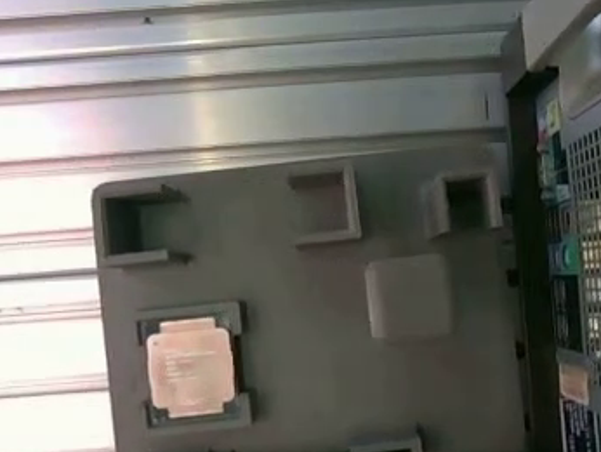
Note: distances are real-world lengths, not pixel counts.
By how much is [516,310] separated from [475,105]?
0.12 m

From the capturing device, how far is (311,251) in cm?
36.8

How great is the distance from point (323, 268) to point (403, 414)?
0.09 m

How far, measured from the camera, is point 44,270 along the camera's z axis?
0.38 metres

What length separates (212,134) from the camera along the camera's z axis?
0.38 metres

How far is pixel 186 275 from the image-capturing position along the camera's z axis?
37.0 cm

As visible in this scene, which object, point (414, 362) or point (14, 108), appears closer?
point (414, 362)

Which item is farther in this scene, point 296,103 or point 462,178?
point 296,103

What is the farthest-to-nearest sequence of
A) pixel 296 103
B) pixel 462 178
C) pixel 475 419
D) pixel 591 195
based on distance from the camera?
1. pixel 296 103
2. pixel 475 419
3. pixel 462 178
4. pixel 591 195

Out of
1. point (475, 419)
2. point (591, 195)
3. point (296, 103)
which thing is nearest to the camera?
point (591, 195)

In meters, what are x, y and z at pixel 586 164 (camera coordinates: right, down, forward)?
(0.125, -0.027, 0.294)

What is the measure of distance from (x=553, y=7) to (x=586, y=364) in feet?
0.52

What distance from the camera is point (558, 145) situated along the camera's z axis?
0.33 m

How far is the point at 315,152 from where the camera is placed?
1.246 feet

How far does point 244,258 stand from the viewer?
36.9 centimetres

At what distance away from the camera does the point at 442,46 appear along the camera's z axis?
380mm

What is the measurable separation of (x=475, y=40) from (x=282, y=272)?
166 millimetres

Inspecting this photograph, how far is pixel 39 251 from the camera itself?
382mm

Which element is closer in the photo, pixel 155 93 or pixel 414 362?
pixel 414 362

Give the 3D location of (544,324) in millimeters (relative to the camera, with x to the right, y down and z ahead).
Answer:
(128, 51, 350)

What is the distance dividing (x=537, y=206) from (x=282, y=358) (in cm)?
15.6

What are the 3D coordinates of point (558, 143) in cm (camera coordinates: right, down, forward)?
(12.5, -4.0, 32.7)

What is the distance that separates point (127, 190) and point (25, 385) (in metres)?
0.13
